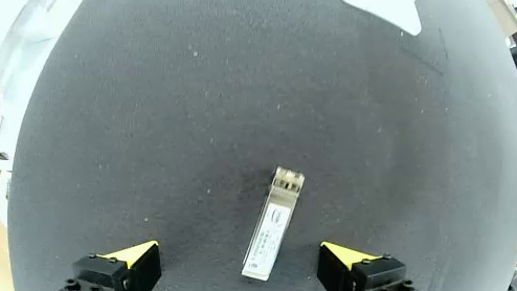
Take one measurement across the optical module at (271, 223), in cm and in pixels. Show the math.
True size ≈ 1.4 cm
Edges: (258, 219), (286, 229)
Size in the image = √((286 − 258)² + (229 − 219)²) = 30 px
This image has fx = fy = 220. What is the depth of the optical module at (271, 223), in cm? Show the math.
Depth = focal length × true size / size in the image = 220 × 1.4 / 30 = 10.3 cm
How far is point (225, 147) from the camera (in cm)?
11.2
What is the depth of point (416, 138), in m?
0.11
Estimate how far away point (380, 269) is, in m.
0.06
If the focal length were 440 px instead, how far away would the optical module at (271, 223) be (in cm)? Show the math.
Depth = focal length × true size / size in the image = 440 × 1.4 / 30 = 20.5 cm
